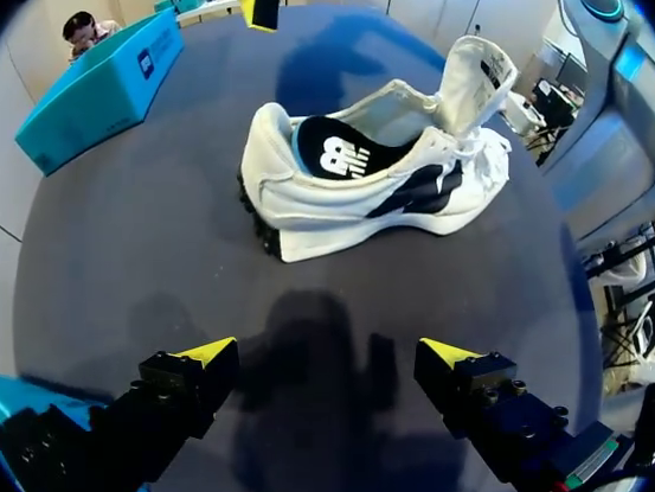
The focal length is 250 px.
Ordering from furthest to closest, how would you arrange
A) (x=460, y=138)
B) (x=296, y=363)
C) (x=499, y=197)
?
(x=499, y=197) > (x=296, y=363) > (x=460, y=138)

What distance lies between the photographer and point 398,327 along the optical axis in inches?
7.85

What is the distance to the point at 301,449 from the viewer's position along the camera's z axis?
0.153 m

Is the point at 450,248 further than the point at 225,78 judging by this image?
No

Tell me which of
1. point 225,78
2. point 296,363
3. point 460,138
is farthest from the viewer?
point 225,78

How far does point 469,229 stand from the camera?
0.243 meters

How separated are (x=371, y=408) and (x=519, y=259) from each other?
0.233m

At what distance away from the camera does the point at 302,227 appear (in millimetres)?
181

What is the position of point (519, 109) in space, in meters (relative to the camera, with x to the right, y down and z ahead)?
(1.640, -1.173, 1.431)

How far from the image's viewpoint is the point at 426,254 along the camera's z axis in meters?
0.228

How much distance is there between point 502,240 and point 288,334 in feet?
0.833

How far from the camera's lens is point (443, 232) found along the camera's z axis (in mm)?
229

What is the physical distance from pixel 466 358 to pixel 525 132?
243.2cm

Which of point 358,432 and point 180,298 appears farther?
point 180,298

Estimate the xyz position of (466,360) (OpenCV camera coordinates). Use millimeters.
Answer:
(48, 40, 70)

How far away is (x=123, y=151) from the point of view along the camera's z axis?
26.6cm

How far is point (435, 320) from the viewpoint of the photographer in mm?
203

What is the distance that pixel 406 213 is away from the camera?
207mm

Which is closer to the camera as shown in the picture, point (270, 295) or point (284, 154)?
point (284, 154)

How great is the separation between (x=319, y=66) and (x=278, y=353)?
0.435 metres

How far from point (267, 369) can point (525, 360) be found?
264 mm

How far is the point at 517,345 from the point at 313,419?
0.216 m

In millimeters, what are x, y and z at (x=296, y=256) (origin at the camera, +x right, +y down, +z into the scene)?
(-26, 9, 209)
